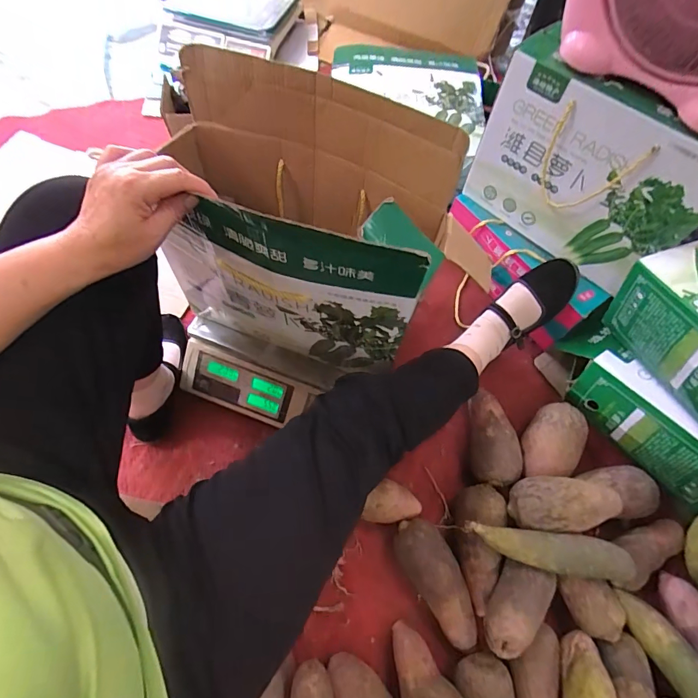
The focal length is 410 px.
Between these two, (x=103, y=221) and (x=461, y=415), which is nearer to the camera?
(x=103, y=221)

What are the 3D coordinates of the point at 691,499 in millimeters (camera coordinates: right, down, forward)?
(551, 242, 660)

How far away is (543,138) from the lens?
2.151 feet

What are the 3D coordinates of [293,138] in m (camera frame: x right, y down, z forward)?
(-0.072, -0.273, 0.533)

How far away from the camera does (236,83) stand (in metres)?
0.483

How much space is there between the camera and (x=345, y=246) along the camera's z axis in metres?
0.358

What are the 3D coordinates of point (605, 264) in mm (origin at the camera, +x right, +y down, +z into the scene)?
(445, -146, 711)

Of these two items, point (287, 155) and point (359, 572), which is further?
point (359, 572)

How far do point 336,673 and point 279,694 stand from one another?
3.03 inches

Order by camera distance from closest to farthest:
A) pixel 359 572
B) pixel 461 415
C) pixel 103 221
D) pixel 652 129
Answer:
pixel 103 221 < pixel 652 129 < pixel 359 572 < pixel 461 415

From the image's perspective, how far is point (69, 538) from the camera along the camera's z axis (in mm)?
304

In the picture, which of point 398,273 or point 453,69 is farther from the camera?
point 453,69

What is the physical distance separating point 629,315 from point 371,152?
1.598ft

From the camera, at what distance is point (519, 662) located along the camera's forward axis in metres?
0.568

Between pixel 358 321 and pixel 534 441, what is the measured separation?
0.402m

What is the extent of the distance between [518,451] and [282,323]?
43.4 cm

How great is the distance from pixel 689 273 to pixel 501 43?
103.6cm

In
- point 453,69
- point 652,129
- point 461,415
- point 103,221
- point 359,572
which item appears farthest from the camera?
point 453,69

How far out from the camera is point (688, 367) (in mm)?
572

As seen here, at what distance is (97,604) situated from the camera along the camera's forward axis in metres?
0.278

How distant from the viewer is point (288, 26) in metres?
1.165

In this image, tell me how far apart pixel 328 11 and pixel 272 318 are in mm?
1430

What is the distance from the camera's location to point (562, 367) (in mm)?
833
